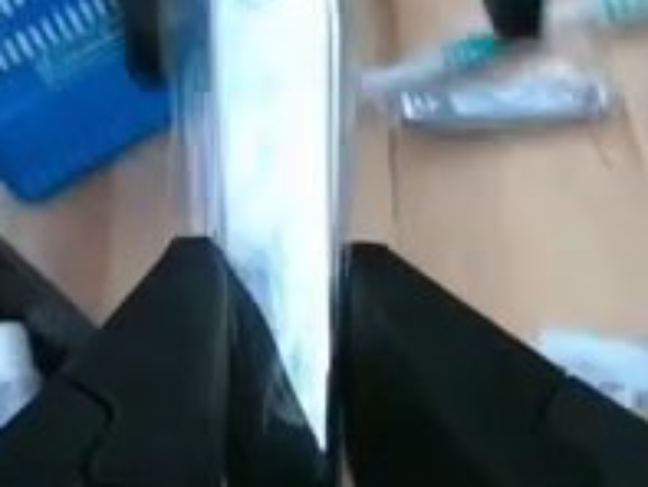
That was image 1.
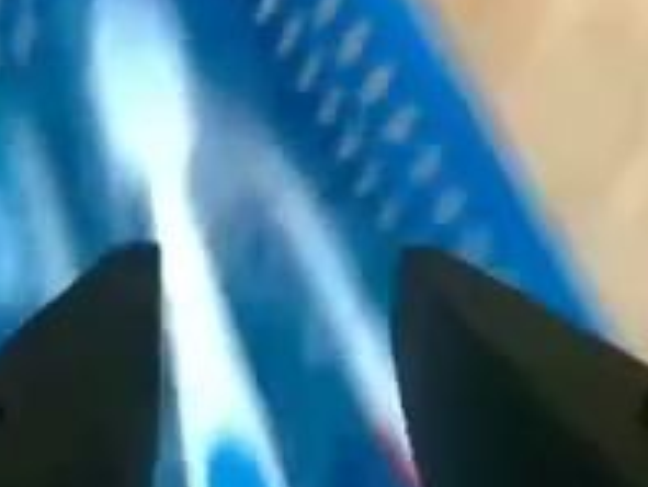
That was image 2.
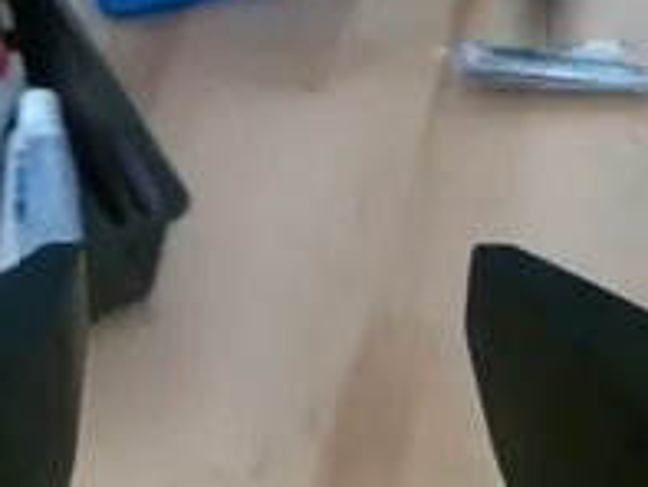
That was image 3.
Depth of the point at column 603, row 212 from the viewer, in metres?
0.412
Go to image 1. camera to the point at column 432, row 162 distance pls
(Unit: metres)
0.426
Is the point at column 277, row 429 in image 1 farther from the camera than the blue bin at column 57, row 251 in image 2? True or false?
false
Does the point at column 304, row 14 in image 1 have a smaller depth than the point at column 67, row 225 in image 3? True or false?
true
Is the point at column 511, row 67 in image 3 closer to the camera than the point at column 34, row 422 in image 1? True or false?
false
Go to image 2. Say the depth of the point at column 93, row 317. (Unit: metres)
0.087
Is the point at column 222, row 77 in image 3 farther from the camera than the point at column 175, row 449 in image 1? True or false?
true
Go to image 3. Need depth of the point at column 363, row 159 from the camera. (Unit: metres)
0.426
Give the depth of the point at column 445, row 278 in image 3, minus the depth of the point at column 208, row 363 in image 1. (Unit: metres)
0.309
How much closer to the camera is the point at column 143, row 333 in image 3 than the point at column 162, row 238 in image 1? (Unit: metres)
0.058
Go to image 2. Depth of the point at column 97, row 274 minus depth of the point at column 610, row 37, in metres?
-0.111
